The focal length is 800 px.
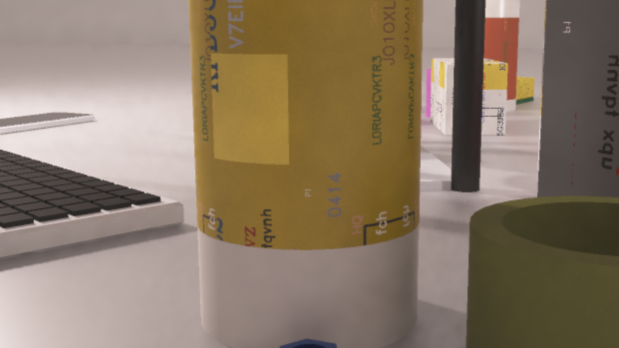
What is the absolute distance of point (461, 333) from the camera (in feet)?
0.995

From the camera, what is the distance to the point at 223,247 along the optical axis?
0.946 ft

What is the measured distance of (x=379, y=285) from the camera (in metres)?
0.286

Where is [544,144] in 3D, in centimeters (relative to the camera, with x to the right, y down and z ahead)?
(10.7, -1.4, 36.0)

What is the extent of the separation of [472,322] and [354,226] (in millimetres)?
53

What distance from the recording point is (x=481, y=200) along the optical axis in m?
0.530

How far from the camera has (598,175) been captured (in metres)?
0.335

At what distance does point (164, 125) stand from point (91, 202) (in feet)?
1.613

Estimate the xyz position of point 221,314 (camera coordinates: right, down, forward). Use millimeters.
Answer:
(-32, 52, 295)

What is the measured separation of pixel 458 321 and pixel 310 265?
2.98 inches

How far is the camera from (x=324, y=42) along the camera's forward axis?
0.862 feet

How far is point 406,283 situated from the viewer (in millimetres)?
298

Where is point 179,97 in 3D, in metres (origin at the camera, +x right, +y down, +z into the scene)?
(-0.212, -0.126, 1.314)

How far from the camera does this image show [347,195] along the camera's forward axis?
27.4 centimetres

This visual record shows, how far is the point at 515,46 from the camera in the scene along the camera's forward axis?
106.3 centimetres
